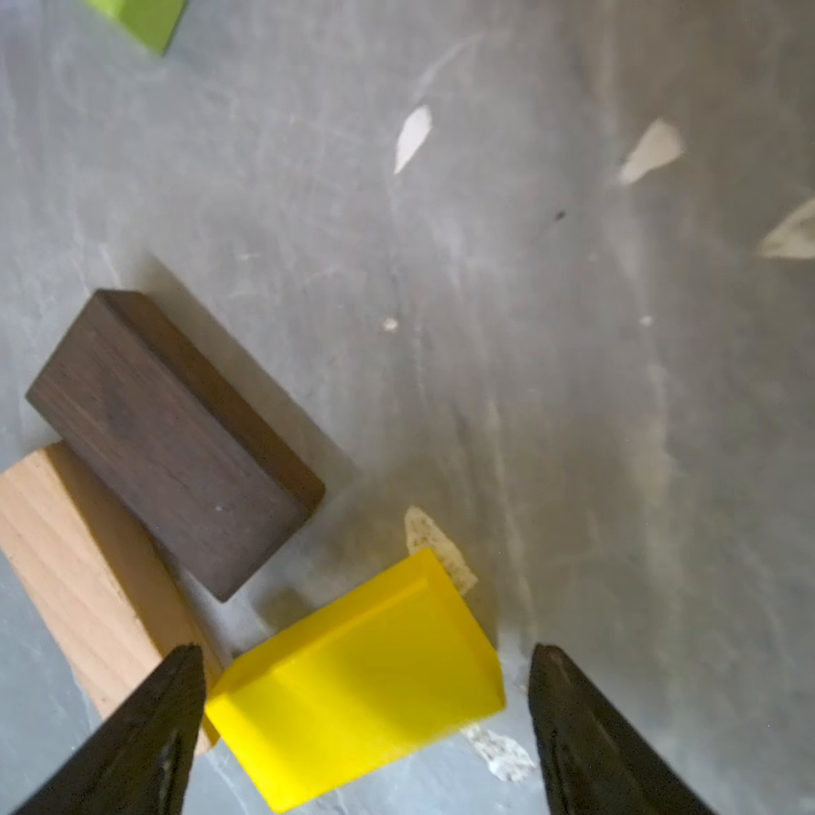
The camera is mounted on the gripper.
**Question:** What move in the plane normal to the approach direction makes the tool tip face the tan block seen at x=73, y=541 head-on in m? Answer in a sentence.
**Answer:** Move 0.063 m to the left and 0.019 m up to align with the tan block seen at x=73, y=541.

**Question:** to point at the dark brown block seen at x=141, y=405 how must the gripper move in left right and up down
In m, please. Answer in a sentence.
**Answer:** Adjust 0.043 m to the left and 0.048 m up.

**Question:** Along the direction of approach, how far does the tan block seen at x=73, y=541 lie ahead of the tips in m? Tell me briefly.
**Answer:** 0.015 m more.

